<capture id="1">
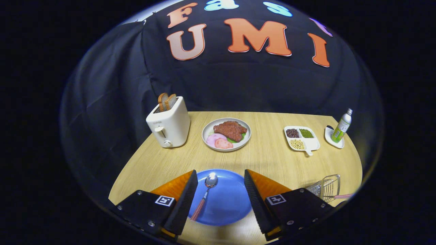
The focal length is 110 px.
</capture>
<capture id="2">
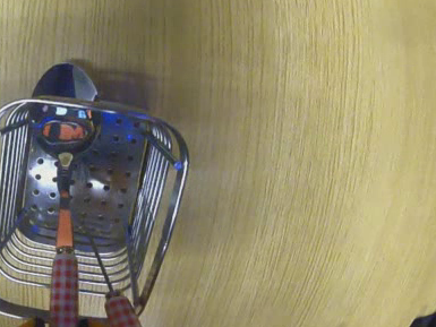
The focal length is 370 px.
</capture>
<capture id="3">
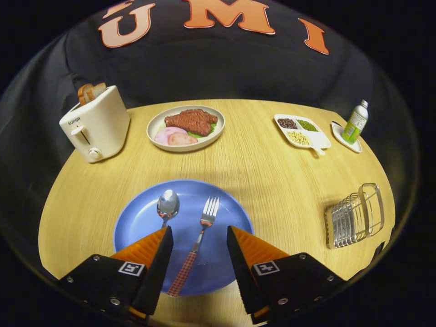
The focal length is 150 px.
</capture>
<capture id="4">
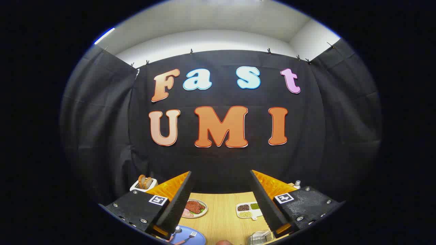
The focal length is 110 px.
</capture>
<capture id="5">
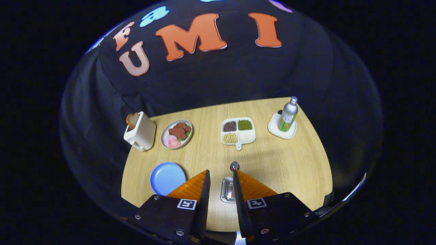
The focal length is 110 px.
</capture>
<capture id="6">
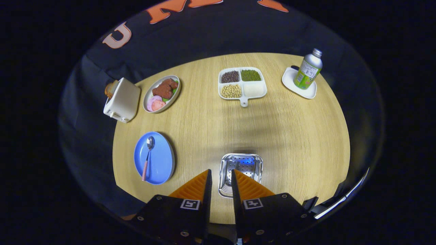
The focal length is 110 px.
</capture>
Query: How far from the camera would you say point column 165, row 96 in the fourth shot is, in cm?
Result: 79.5 cm
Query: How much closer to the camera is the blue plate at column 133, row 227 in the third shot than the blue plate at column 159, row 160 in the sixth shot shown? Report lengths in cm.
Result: 13.9 cm
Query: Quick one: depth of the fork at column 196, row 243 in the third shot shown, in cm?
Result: 18.2 cm
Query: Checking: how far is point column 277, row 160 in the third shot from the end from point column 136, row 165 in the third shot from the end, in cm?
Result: 120.8 cm
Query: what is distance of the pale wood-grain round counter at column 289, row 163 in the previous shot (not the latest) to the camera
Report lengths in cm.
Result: 35.7 cm
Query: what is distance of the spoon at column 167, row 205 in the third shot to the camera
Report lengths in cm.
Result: 21.3 cm
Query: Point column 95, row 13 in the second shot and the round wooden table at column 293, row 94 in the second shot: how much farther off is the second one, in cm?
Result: 4.7 cm
